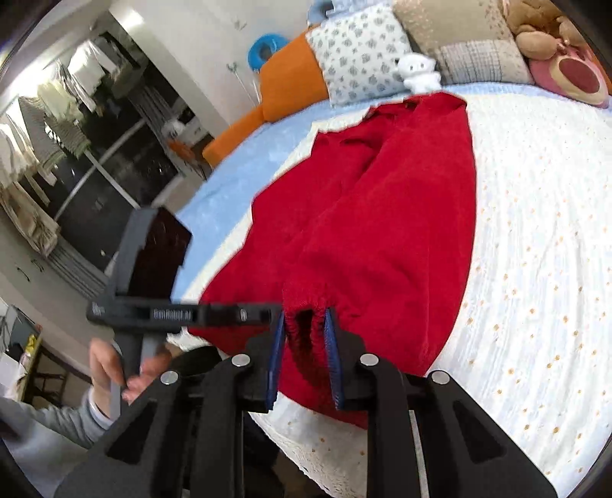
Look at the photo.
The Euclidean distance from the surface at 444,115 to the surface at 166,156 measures 288 centimetres.
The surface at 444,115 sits 35 centimetres from the camera.
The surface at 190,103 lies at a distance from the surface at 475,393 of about 188 centimetres.
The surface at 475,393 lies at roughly 14 centimetres from the camera.
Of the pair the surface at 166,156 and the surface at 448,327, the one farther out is the surface at 166,156.
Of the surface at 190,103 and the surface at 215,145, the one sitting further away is the surface at 190,103.
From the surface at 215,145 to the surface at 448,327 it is 125 centimetres.
